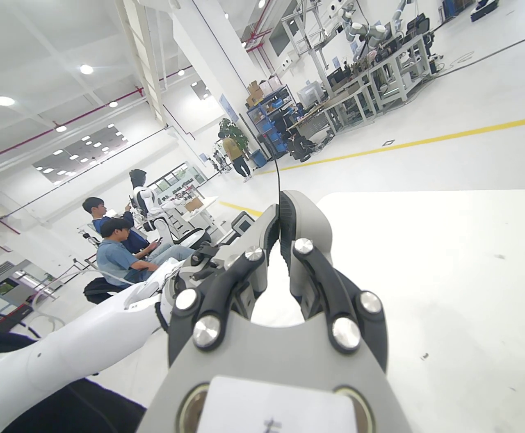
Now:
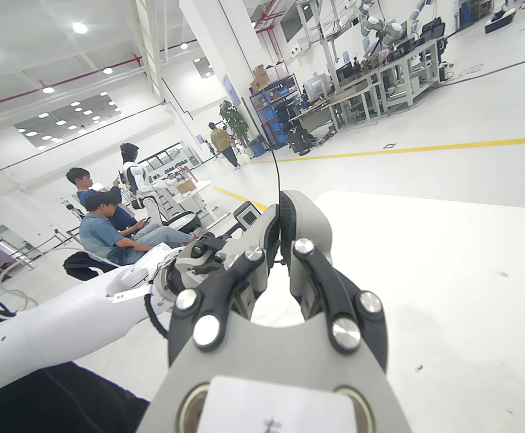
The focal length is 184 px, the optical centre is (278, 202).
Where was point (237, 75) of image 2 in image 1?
[233, 93]
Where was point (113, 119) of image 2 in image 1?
[121, 148]
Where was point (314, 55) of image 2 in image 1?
[305, 64]
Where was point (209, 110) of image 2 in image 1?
[209, 129]
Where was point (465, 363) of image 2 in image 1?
[468, 347]
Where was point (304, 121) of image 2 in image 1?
[301, 129]
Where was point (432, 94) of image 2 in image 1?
[426, 87]
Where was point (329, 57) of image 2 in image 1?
[318, 65]
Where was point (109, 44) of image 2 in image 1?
[113, 79]
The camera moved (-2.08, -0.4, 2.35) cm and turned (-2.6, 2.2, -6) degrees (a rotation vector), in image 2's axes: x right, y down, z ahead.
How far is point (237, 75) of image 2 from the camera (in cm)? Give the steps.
Match in image 1: (233, 93)
Lens distortion: small
Without the rotation = (233, 93) rotated by (2.6, -2.2, 6) degrees = (237, 76)
Parallax in y = 76 - 75 = 1 px, too small to triangulate
Depth by eye ≈ 471.7 cm
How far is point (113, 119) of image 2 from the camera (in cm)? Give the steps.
Match in image 1: (121, 148)
Lens distortion: small
Without the rotation = (121, 148) rotated by (2.6, -2.2, 6) degrees = (113, 119)
Parallax in x = 113 - 113 = 0 px, too small to triangulate
Depth by eye ≈ 540.2 cm
